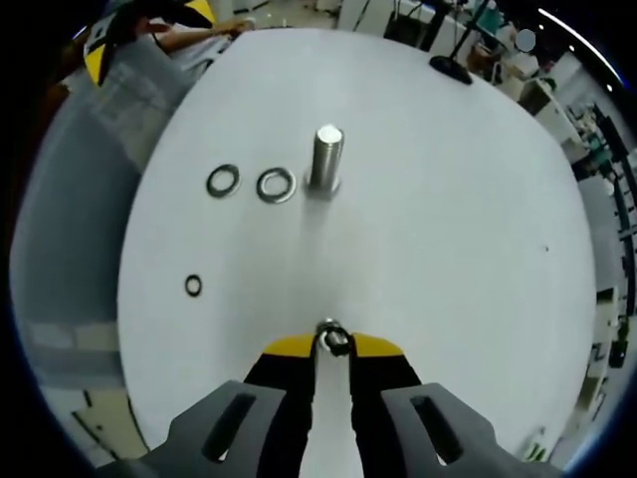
Not the length, the width: how wide is the thick hex-head bolt, in mm? Just the number.
18
Distance of the thick hex-head bolt from the lens, in mm? Just the number.
124
